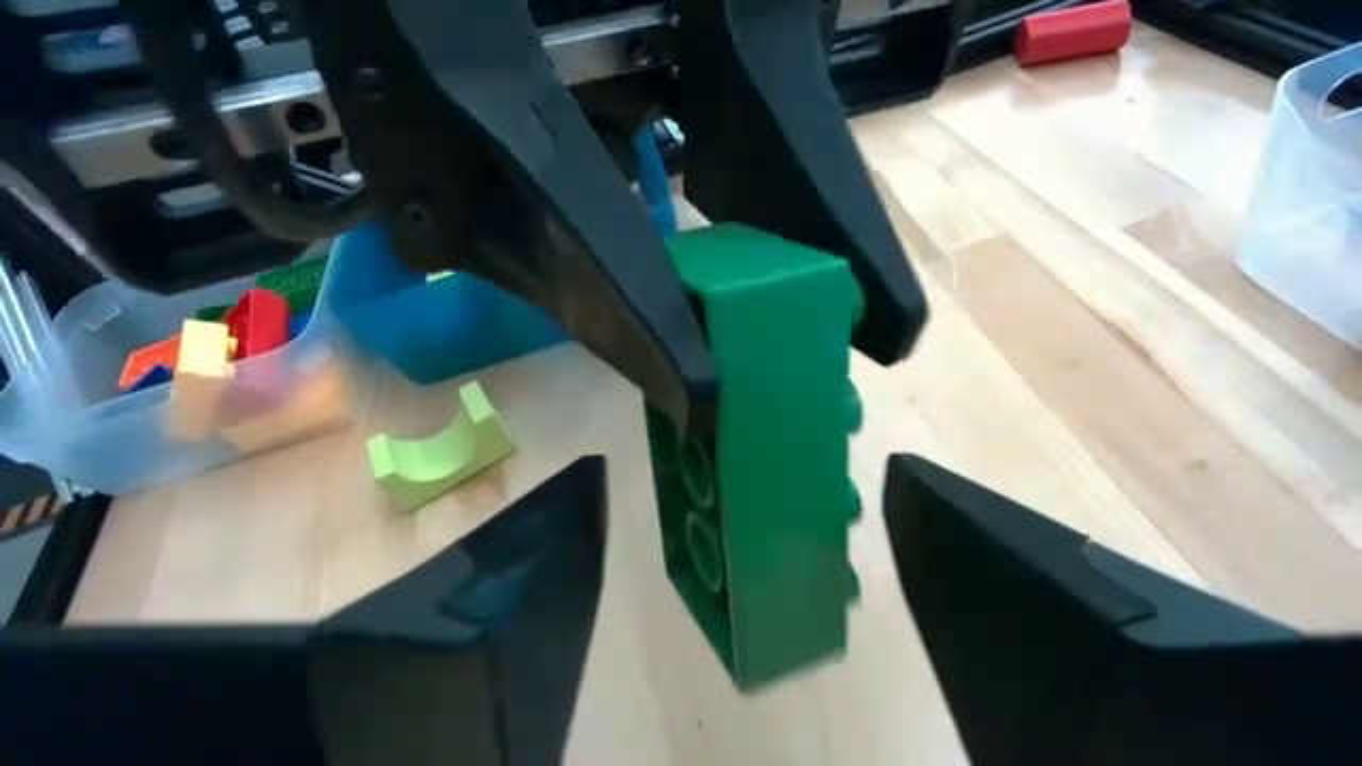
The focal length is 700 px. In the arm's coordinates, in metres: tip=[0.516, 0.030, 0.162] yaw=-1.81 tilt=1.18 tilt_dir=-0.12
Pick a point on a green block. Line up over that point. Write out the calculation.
Green block: pixel (758, 501)
Where the gripper would land: (745, 500)
Gap right in the image ~ 0.004 m
Gap up in the image ~ -0.010 m
Image right, in the arm's axes = (cos(yaw), sin(yaw)) = (cos(-1.81), sin(-1.81)) = (-0.237, -0.972)
Image up, in the arm's axes = (-sin(yaw), cos(yaw)) = (0.972, -0.237)
Move = gap right * image right + gap up * image up = 0.004 * (-0.237, -0.972) + (-0.010) * (0.972, -0.237) = (-0.011, -0.002) m
New position = tip + move = (0.516, 0.030) + (-0.011, -0.002) = (0.505, 0.028) m
Length of the move = sqrt((-0.011)**2 + (-0.002)**2) = 0.011 m
Lined up before moving (within 0.02 m)? 0.011 < 0.02, so yes
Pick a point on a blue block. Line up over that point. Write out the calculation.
Blue block: pixel (447, 326)
Where the gripper would land: (745, 500)
Gap right in the image ~ -0.165 m
Gap up in the image ~ 0.215 m
Image right, in the arm's axes = (cos(yaw), sin(yaw)) = (cos(-1.81), sin(-1.81)) = (-0.237, -0.972)
Image up, in the arm's axes = (-sin(yaw), cos(yaw)) = (0.972, -0.237)
Move = gap right * image right + gap up * image up = -0.165 * (-0.237, -0.972) + 0.215 * (0.972, -0.237) = (0.248, 0.109) m
New position = tip + move = (0.516, 0.030) + (0.248, 0.109) = (0.764, 0.139) m
Length of the move = sqrt(0.248**2 + 0.109**2) = 0.271 m
Lined up before moving (within 0.02 m)? 0.271 >= 0.02, so no
